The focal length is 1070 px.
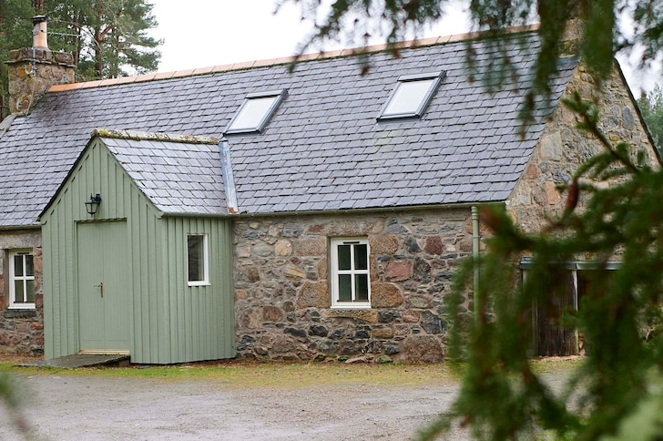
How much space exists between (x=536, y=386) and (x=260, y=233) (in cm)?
1451

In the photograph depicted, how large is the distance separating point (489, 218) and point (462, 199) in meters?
13.2

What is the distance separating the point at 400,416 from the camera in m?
10.5

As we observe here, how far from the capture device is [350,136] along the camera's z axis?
56.7 feet

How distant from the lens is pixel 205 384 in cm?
1369

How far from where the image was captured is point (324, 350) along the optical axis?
16170mm

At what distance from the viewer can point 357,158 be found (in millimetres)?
16744

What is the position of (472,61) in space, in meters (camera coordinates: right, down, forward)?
(0.46, -0.52, 3.52)

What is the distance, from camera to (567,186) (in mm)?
2876

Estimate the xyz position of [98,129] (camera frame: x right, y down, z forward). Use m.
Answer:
(-3.52, -1.37, 16.20)

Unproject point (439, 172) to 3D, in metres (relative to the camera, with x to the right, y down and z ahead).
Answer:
(1.58, -0.70, 15.73)

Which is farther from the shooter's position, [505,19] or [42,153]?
[42,153]

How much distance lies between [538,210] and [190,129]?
657cm

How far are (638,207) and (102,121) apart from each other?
61.5 ft

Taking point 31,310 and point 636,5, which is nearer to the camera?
point 636,5

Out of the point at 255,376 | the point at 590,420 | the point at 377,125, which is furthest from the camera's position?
the point at 377,125

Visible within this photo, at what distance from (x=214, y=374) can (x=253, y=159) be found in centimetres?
417

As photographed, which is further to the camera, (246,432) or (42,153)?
(42,153)

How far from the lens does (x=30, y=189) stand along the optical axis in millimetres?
18792

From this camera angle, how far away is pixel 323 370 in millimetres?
15165

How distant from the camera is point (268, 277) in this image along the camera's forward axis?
656 inches

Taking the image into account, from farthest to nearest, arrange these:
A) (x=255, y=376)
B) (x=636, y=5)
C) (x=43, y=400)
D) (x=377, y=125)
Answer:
(x=377, y=125) → (x=255, y=376) → (x=43, y=400) → (x=636, y=5)

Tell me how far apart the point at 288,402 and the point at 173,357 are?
465 centimetres
